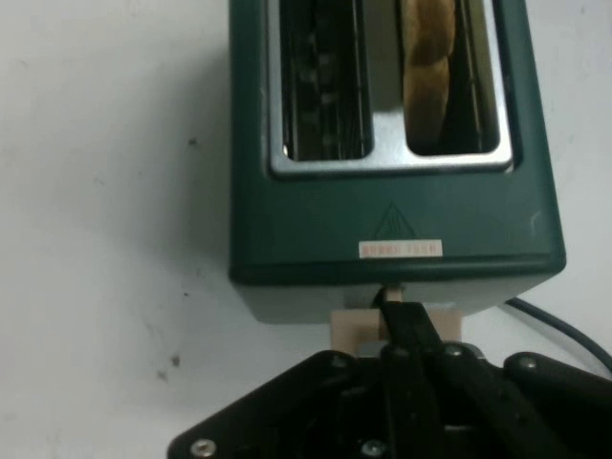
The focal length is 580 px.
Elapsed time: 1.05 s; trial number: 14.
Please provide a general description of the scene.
A dark green toaster with a metallic top panel stands on a whitish surface scattered with a few dark specks, and a piece of bread sits inside it. A black gripper reaches in from the lower edge of the view towards the beige lever on the toaster's front. A dark cable lies on the surface to the right.
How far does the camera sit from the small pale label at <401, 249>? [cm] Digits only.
21.2
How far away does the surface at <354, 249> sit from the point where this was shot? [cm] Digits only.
21.2
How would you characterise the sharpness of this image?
Somewhat soft and blurry.
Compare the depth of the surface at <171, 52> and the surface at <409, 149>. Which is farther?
surface at <171, 52>
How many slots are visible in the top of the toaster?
Two slots.
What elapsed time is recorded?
1.05 s.
